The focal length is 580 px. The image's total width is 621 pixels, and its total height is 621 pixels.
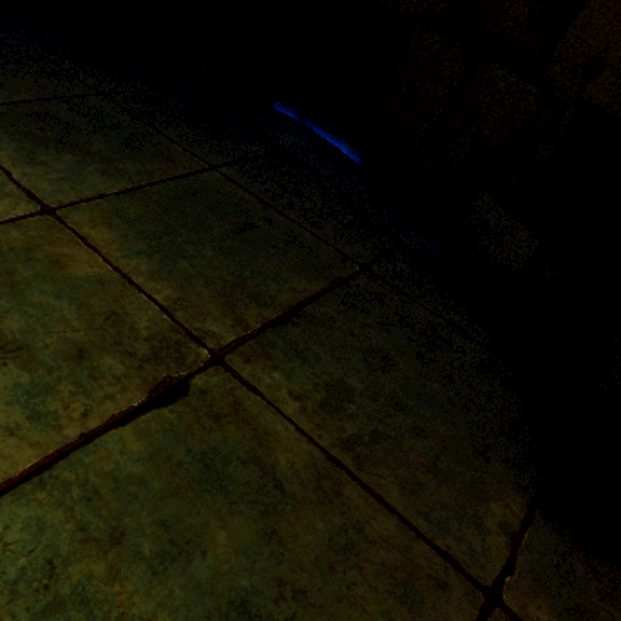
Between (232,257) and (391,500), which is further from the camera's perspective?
(232,257)

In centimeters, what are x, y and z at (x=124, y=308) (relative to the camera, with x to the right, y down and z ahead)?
(-74, -2, 224)

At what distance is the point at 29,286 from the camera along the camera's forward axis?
2155 mm

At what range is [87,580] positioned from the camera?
1507 mm

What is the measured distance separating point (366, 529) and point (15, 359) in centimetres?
124

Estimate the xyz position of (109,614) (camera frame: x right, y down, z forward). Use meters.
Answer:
(-0.49, 0.70, 1.47)

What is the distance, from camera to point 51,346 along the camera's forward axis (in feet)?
6.51

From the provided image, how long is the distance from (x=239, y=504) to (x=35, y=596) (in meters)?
0.58

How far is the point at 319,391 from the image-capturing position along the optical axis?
226 centimetres

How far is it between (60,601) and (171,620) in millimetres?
266

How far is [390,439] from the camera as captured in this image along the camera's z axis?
2210 millimetres

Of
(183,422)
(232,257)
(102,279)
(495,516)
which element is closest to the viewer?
(183,422)

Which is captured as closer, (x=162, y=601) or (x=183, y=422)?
(x=162, y=601)

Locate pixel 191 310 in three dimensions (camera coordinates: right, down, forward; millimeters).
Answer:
(-496, -13, 2362)

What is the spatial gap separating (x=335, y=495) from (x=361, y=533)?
0.42 ft

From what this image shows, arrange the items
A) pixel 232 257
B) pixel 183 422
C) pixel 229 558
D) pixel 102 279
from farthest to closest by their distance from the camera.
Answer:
pixel 232 257 > pixel 102 279 > pixel 183 422 > pixel 229 558

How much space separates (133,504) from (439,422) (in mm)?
1190

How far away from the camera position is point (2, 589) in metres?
1.42

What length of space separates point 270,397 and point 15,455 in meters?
0.86

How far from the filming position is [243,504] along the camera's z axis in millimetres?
1812

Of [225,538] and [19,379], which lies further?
[19,379]

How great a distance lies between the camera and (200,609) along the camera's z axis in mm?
1559

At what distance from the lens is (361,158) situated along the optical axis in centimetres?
396
